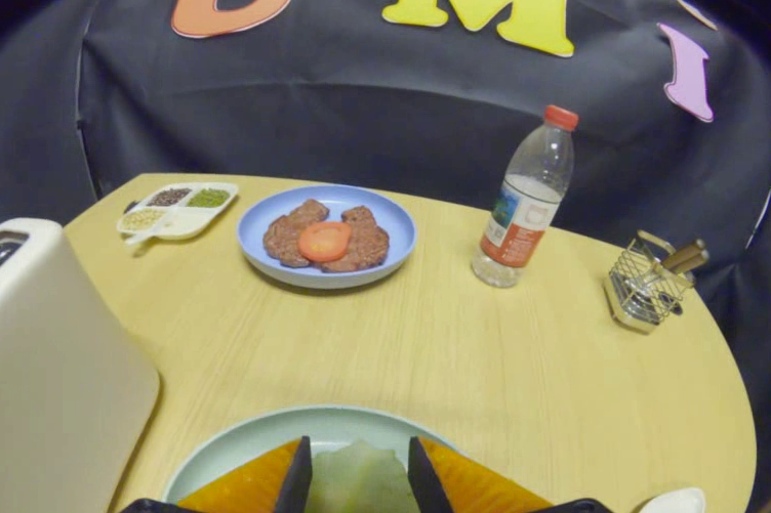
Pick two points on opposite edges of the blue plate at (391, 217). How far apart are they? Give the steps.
Actual size: about 20.9 cm
Opposite edges: (237, 237), (416, 237)
Size in the image = 416 - 237 = 179 px
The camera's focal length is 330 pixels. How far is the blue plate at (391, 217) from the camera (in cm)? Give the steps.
Depth = focal length * actual size / size in the image = 330 * 20.9 / 179 = 38.5 cm
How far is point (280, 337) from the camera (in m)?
0.28
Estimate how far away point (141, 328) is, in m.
0.26
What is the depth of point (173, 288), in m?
0.30
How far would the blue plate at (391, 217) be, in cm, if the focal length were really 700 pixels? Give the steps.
Depth = focal length * actual size / size in the image = 700 * 20.9 / 179 = 81.7 cm
